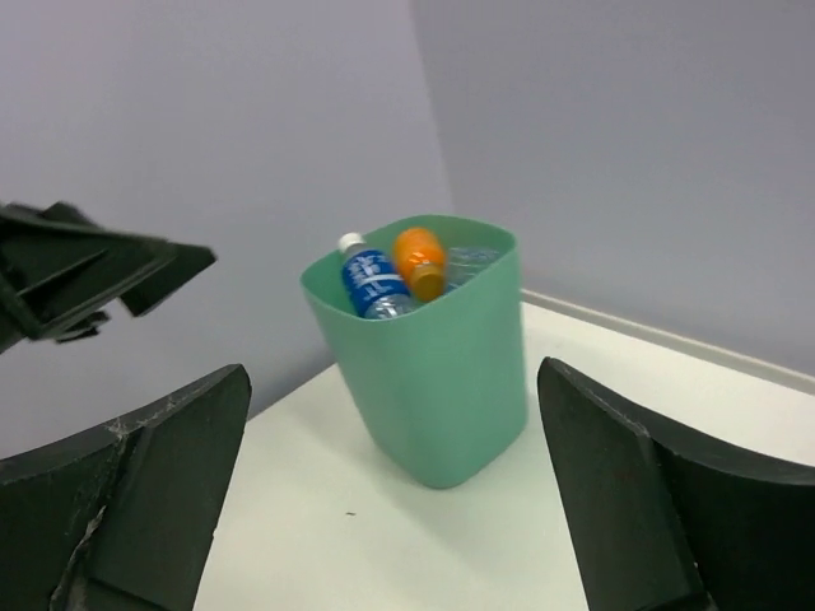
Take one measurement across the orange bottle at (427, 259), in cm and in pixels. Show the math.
Actual size ≈ 6.0 cm
Edge pixels: (399, 274), (444, 252)
Apparent size = √((444 - 399)² + (274 - 252)²) = 50 px
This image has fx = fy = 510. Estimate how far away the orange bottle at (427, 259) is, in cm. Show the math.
Depth = focal length × actual size / apparent size = 510 × 6.0 / 50 = 61.2 cm
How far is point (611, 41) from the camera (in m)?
0.603
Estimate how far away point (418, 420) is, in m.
0.513
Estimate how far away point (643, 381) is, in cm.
67.5
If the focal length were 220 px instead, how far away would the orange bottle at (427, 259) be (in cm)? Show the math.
Depth = focal length × actual size / apparent size = 220 × 6.0 / 50 = 26.4 cm
